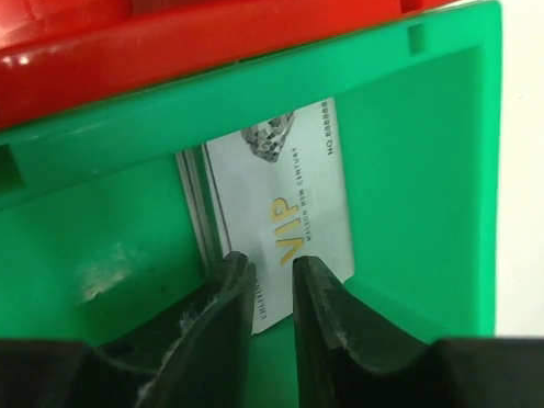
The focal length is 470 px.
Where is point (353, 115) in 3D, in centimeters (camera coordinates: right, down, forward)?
(2.9, -3.1, 16.6)

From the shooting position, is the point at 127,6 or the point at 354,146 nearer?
the point at 127,6

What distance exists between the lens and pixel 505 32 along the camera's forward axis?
25.6 cm

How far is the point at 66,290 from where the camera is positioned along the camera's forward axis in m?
0.152

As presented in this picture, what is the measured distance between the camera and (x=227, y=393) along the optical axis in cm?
9.8

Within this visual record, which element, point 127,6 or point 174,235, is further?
point 174,235

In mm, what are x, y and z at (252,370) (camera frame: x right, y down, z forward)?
(-7, 62, 175)

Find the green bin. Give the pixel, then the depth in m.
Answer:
[433,162], 0.145 m

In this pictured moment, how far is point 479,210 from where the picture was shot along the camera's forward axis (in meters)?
0.140

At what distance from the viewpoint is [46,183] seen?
0.229 feet

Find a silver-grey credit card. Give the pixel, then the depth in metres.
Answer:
(285,201), 0.172 metres

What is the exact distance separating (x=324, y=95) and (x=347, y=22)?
0.051 ft

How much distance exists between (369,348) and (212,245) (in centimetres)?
10.3

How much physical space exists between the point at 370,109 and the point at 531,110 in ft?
0.611

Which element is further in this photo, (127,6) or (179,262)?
(179,262)

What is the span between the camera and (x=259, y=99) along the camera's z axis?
87 millimetres

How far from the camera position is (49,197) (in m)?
0.142

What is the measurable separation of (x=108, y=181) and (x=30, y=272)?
3.6 centimetres

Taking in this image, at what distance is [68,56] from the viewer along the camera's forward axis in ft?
0.222
